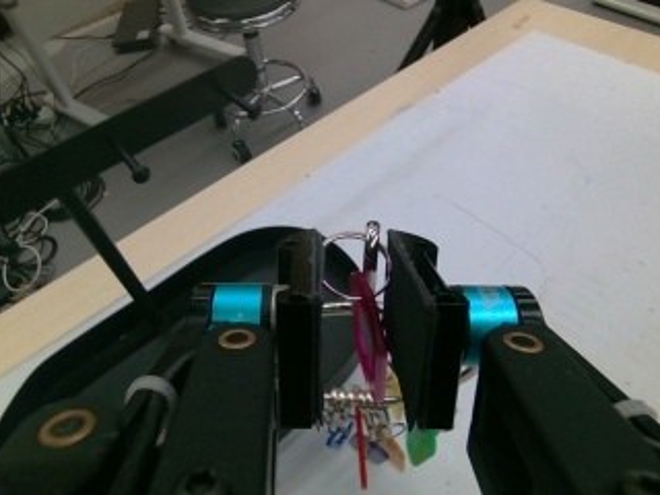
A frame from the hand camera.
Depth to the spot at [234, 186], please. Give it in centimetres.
48.8 cm.
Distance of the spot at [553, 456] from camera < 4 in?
Yes.
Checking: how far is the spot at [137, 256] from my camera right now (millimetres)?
440 mm.
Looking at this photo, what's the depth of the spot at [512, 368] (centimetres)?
6.4 cm.
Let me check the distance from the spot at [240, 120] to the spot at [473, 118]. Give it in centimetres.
109.3 cm.
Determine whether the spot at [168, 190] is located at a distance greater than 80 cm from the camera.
Yes.
